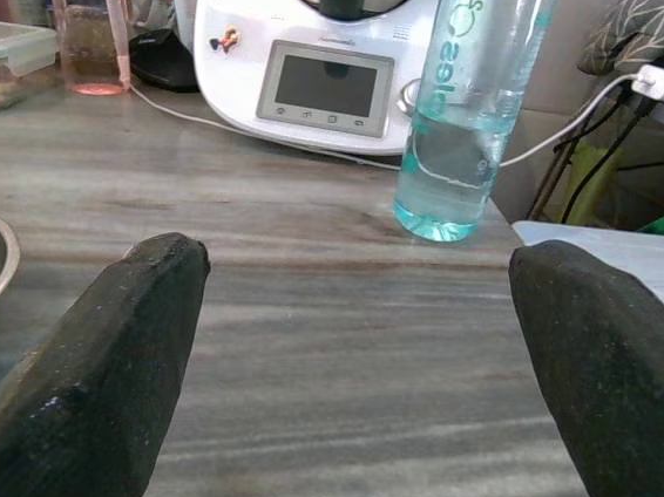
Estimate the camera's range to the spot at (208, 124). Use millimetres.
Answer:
498 mm
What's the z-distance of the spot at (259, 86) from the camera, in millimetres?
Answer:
443 mm
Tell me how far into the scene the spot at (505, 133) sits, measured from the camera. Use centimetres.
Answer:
30.5 cm
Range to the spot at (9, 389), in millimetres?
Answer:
55 mm
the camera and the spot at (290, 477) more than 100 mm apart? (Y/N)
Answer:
Y
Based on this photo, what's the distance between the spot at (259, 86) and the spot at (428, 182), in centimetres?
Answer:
21.0 cm
